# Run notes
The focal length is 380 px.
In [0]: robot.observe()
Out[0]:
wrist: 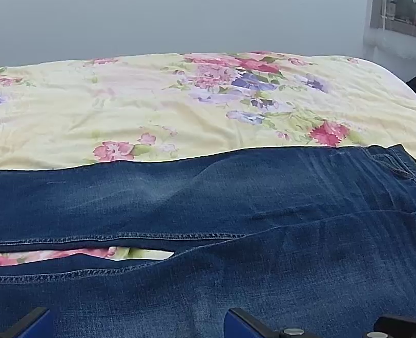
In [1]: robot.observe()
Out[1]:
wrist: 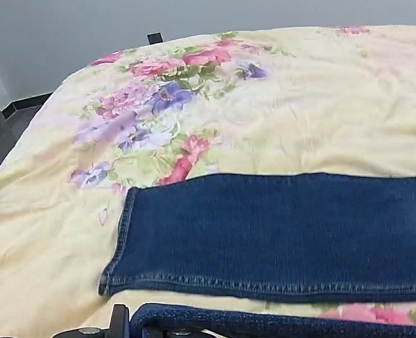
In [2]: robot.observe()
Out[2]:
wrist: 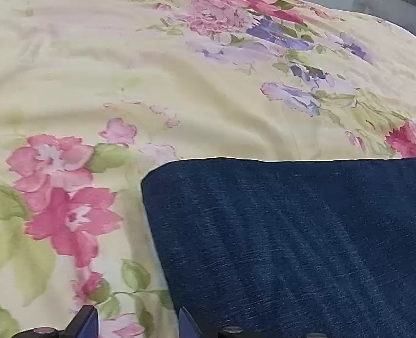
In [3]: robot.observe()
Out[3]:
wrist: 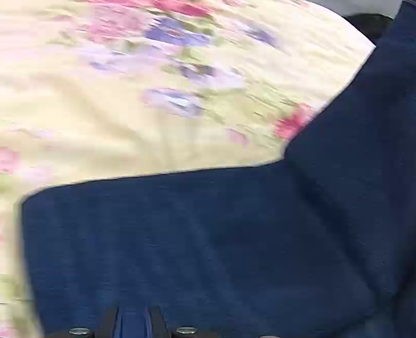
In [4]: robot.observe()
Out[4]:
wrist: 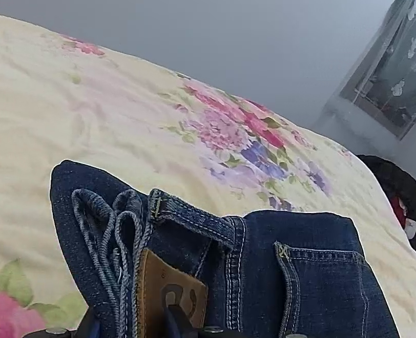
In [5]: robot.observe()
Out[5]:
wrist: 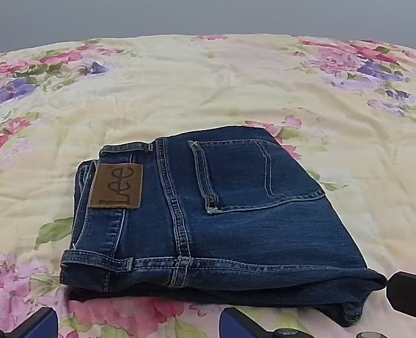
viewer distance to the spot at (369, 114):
0.608 m
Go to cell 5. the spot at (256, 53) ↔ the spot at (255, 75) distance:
0.154 m
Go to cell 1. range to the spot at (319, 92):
0.651 m
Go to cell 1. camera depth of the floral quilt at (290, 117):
0.592 m
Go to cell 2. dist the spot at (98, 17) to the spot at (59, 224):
0.396 m
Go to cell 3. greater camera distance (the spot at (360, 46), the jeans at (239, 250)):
the spot at (360, 46)
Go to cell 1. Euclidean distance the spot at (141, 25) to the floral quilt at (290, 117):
1.797 m
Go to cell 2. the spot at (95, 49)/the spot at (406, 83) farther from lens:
the spot at (406, 83)
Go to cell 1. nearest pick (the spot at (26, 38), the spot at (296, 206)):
the spot at (296, 206)
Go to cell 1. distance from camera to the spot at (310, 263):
0.374 m
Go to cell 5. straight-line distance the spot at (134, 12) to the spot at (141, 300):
1.957 m
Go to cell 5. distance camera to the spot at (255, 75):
0.750 m
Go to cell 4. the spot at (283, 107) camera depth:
2.312 m
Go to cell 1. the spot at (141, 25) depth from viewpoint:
2.135 m
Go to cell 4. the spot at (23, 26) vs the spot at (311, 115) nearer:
the spot at (23, 26)
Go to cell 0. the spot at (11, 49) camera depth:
1.960 m
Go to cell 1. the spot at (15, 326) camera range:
0.329 m
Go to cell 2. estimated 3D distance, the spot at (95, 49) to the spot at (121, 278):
0.314 m
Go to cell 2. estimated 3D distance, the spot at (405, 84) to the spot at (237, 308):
0.532 m
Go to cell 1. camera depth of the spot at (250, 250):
0.398 m
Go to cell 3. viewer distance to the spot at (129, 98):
0.429 m
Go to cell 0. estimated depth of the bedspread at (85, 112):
0.739 m
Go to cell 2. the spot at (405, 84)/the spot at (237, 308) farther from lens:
the spot at (405, 84)
